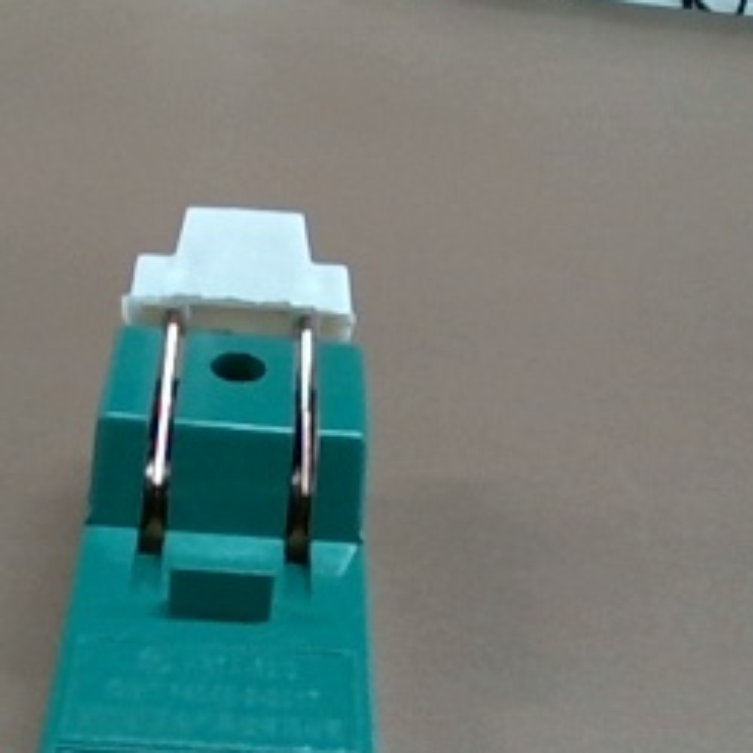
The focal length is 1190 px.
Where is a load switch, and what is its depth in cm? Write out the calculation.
Pixel: (217, 724)
Edges: (59, 649), (370, 649)
Size in the image = 370 - 59 = 311 px
True size ~ 4.2 cm
Distance from the camera = focal length * true size / size in the image = 1190 * 4.2 / 311 = 16.1 cm
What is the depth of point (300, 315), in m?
0.196
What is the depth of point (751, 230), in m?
0.364
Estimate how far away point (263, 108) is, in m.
0.399
